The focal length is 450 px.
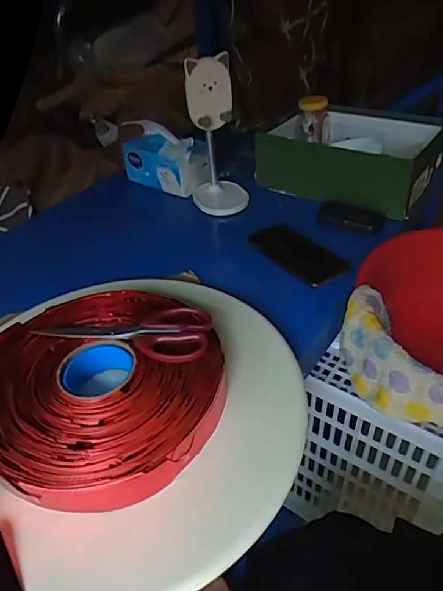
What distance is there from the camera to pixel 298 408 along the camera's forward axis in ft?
1.54

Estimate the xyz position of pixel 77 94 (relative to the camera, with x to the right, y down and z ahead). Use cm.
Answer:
(-45.6, -63.6, 141.7)

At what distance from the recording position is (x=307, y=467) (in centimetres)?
80.2

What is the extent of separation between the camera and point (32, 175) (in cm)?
122.1

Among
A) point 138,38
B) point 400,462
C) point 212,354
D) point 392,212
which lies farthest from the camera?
point 138,38

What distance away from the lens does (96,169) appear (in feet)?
3.69

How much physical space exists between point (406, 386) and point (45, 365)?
410 millimetres

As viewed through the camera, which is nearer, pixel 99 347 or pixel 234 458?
pixel 234 458

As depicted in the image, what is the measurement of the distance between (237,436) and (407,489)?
1.181ft

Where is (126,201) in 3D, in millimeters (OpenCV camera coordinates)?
(-208, -204, 974)

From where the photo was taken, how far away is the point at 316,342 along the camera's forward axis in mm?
674

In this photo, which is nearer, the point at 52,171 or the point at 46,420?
the point at 46,420

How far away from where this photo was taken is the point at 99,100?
1421mm

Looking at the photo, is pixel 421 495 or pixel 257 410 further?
pixel 421 495

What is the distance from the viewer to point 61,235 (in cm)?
102.9

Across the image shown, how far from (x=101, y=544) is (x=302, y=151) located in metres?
0.68

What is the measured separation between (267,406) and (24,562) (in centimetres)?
25.6

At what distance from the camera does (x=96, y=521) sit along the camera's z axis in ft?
1.25

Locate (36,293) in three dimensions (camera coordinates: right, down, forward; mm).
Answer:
(-394, -5, 953)

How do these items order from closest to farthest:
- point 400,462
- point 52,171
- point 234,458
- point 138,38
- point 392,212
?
point 234,458, point 400,462, point 392,212, point 52,171, point 138,38

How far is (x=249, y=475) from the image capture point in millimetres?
416

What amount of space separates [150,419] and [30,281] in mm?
678

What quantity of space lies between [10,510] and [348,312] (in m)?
0.45
